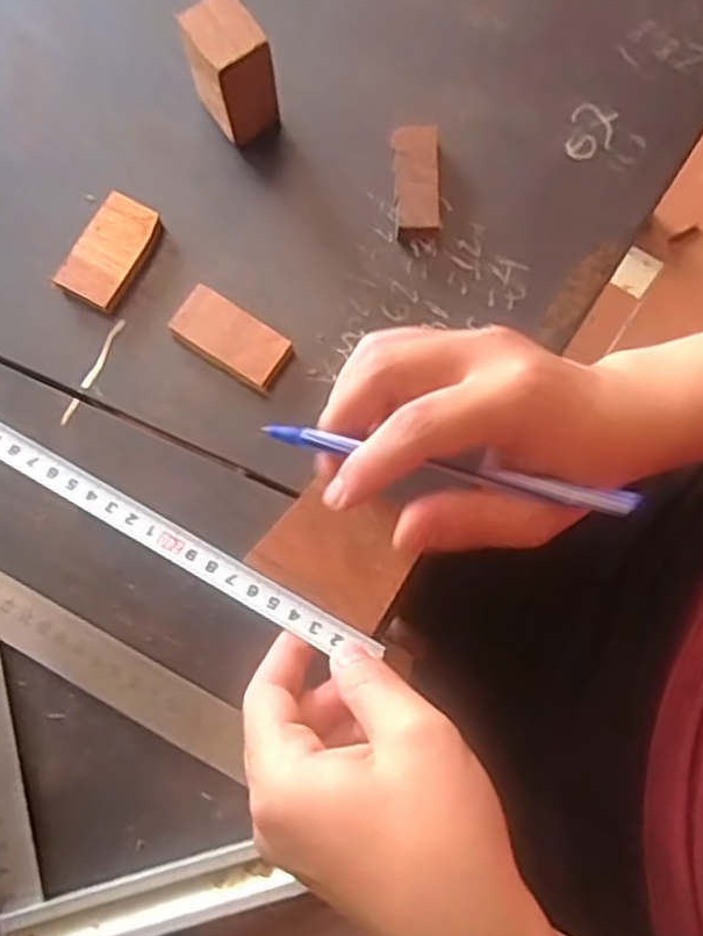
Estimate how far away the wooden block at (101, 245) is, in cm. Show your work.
Edges: (141, 203), (80, 302)
Real size across the line of sight ≈ 5.7 cm
Apparent size = √((141 − 80)² + (302 − 203)²) = 116 px
Focal length ≈ 820 px
Depth = focal length × real size / apparent size = 820 × 5.7 / 116 = 40.3 cm
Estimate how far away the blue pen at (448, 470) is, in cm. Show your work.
Edges: (265, 434), (638, 508)
Real size across the line of sight ≈ 14.1 cm
Apparent size = √((638 − 265)² + (508 − 434)²) = 380 px
Depth = focal length × real size / apparent size = 820 × 14.1 / 380 = 30.4 cm
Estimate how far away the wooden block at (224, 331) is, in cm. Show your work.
Edges: (179, 306), (281, 373)
Real size across the line of sight ≈ 5.8 cm
Apparent size = √((281 − 179)² + (373 − 306)²) = 122 px
Depth = focal length × real size / apparent size = 820 × 5.8 / 122 = 39.0 cm
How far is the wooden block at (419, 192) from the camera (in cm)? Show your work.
Edges: (413, 125), (421, 242)
Real size across the line of sight ≈ 5.7 cm
Apparent size = √((421 − 413)² + (242 − 125)²) = 117 px
Depth = focal length × real size / apparent size = 820 × 5.7 / 117 = 39.9 cm
